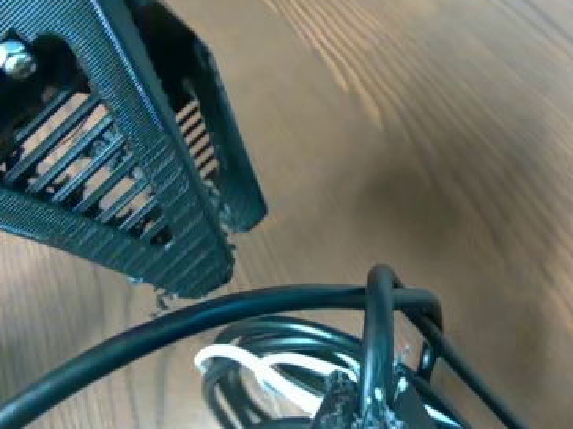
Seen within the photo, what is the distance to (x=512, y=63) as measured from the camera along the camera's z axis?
1.500ft

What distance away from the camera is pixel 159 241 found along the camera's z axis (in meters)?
0.127

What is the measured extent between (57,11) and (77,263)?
0.352 m

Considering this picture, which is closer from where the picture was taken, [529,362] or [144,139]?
[144,139]

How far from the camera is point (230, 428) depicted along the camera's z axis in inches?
12.69

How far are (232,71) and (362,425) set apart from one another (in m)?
0.489

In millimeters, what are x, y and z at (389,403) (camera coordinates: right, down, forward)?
(17, 31, 81)

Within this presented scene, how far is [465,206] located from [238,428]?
22.5cm

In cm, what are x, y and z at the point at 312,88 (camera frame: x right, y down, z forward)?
(2.7, -11.9, 49.1)

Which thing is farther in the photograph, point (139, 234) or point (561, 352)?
point (561, 352)

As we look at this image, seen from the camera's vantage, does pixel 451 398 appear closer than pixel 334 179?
Yes

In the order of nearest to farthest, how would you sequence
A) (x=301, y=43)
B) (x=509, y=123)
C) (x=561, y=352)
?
(x=561, y=352) → (x=509, y=123) → (x=301, y=43)

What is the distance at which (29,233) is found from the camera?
121mm

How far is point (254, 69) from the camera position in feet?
1.722

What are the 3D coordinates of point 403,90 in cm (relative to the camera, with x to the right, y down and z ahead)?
(10.9, -11.4, 46.5)

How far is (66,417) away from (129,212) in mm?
287

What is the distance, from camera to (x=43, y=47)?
0.359 feet

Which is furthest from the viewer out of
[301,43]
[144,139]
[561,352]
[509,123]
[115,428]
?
[301,43]

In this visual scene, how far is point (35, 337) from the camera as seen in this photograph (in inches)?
15.58

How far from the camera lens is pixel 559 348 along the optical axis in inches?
11.87

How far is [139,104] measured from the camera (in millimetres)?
113

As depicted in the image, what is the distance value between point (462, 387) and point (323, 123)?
258 mm
